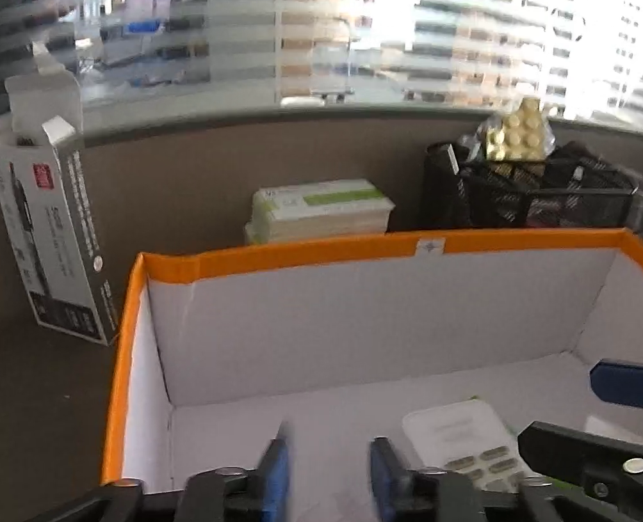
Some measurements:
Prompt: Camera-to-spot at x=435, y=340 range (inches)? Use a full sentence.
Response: The spot at x=435, y=340 sits 10.7 in from the camera.

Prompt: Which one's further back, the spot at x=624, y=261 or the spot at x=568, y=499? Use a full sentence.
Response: Ranking the spot at x=624, y=261 and the spot at x=568, y=499 by depth, the farther comes out as the spot at x=624, y=261.

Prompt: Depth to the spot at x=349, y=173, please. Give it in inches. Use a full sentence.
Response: In this image, the depth of the spot at x=349, y=173 is roughly 15.0 in.

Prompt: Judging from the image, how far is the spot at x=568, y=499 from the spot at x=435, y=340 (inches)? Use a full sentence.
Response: As the crow flies, the spot at x=568, y=499 to the spot at x=435, y=340 is 7.9 in.

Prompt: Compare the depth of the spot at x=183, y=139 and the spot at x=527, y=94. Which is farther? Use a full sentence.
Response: Ranking the spot at x=183, y=139 and the spot at x=527, y=94 by depth, the farther comes out as the spot at x=527, y=94.

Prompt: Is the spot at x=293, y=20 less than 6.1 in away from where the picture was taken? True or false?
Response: False.

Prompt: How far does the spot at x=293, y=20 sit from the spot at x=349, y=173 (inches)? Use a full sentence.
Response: The distance of the spot at x=349, y=173 from the spot at x=293, y=20 is about 5.2 in.

